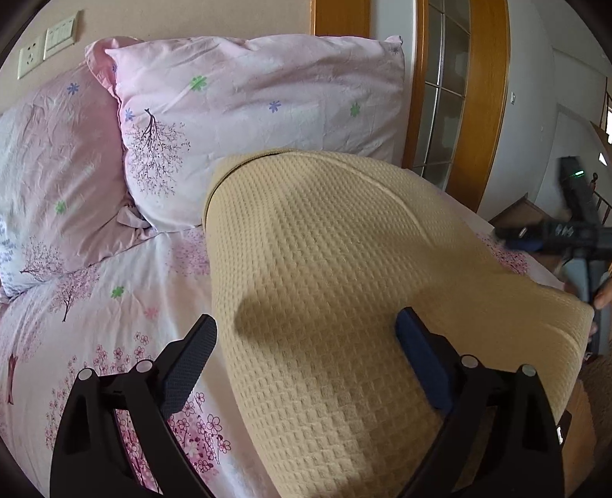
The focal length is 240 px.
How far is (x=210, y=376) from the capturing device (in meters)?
0.183

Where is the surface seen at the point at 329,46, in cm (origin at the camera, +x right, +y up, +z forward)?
(3.5, 29.9, 25.8)

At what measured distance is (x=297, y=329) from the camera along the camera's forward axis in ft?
0.339

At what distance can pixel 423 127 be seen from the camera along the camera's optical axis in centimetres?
112.8

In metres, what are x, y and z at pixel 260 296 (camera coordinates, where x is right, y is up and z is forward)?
(-0.023, -0.024, 0.118)

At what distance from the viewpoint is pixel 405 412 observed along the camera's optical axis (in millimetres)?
74

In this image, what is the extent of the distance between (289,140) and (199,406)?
1.155ft

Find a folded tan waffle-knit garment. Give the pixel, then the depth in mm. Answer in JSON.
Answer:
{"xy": [338, 276], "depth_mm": 122}

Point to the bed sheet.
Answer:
(94, 307)

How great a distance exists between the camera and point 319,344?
0.321 ft

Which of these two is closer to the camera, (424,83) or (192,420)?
(192,420)

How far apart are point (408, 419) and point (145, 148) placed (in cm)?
41.2

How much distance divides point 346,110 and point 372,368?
36.5cm

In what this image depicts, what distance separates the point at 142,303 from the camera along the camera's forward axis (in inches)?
9.68

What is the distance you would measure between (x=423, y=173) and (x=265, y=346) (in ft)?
5.125

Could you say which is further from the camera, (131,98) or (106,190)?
(106,190)

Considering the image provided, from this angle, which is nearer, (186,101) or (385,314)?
(385,314)

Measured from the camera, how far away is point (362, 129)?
14.68 inches

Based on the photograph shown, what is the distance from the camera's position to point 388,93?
1.170 ft
